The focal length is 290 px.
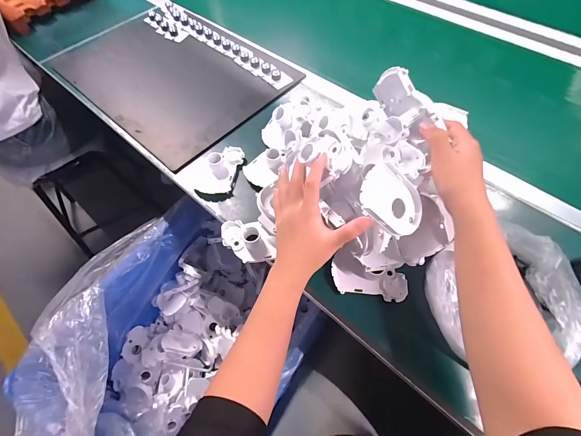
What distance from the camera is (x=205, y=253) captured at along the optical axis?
2.521ft

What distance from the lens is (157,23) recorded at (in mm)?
706

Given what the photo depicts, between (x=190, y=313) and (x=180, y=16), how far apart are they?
75.2 centimetres

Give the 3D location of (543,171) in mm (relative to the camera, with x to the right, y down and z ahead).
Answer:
(1115, -204, 1257)

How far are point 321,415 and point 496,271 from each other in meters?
0.364

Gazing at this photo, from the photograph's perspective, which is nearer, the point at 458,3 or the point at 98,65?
the point at 98,65

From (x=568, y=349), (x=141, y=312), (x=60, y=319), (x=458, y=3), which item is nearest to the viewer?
(x=568, y=349)

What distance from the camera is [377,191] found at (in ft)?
1.035

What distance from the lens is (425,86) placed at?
1.381 metres

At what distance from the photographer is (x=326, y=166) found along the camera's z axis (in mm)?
339

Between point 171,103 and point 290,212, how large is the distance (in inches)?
16.74

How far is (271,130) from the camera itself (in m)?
0.533

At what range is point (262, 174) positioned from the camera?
49.2cm

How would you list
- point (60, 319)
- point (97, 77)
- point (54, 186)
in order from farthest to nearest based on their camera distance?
1. point (54, 186)
2. point (97, 77)
3. point (60, 319)

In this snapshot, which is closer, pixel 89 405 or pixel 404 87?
pixel 404 87

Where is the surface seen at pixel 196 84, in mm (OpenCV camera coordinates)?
(-207, -293, 627)

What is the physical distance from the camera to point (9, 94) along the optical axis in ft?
2.312

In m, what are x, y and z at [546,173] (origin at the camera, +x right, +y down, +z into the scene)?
(1.122, -0.197, 1.252)

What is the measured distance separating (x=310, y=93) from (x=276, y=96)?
74mm

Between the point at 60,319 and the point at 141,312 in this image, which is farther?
the point at 141,312

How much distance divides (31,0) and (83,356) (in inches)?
34.27

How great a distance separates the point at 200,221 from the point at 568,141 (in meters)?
1.408

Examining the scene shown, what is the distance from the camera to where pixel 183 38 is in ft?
2.259
